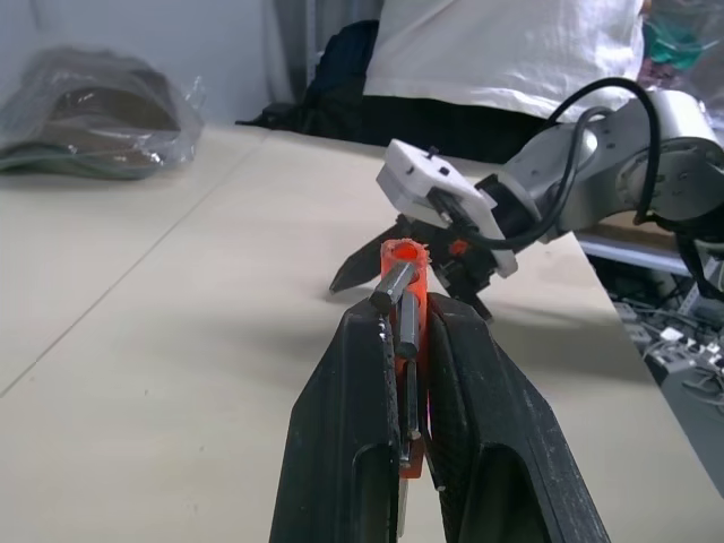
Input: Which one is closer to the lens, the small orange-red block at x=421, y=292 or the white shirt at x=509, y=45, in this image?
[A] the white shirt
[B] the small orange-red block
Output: [B]
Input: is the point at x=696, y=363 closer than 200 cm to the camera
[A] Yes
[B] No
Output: [A]
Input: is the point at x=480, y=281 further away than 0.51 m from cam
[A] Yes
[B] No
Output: [B]
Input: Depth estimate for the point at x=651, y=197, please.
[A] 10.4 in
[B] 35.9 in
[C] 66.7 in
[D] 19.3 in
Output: [A]
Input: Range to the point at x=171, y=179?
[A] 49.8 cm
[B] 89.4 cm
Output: [A]
